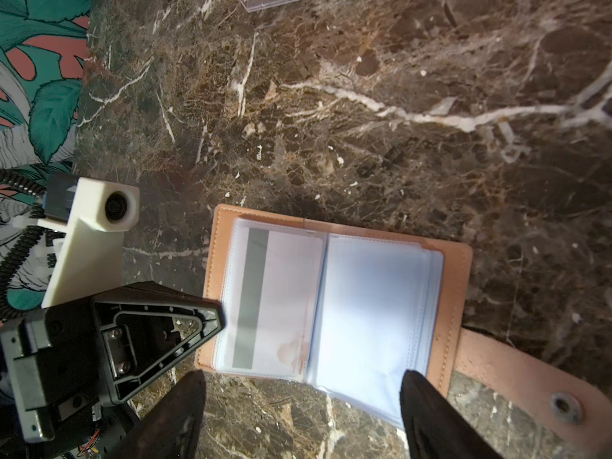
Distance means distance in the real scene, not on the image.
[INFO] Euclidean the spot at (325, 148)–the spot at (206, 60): 18.8cm.
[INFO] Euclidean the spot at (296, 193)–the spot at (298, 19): 13.3cm.
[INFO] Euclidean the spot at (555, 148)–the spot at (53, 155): 74.7cm.
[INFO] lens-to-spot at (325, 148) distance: 19.1cm.
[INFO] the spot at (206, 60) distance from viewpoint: 27.9cm.
